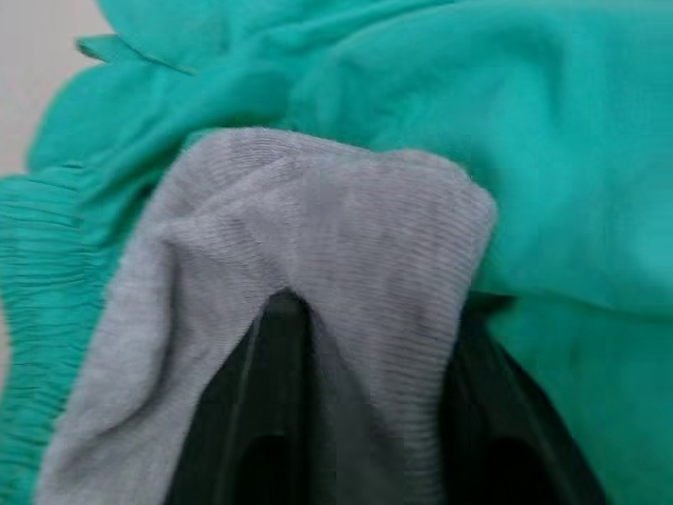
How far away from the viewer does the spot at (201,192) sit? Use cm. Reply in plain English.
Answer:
Around 10.4 centimetres.
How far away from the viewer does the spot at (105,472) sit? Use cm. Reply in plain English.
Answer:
It's 9.0 centimetres away.
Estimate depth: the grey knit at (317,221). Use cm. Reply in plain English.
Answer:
Its depth is about 8.3 centimetres.
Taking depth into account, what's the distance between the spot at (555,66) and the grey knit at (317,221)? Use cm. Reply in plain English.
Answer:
My estimate is 5.6 centimetres.
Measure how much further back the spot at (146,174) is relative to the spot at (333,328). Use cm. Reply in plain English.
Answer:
Estimated 5.3 centimetres.
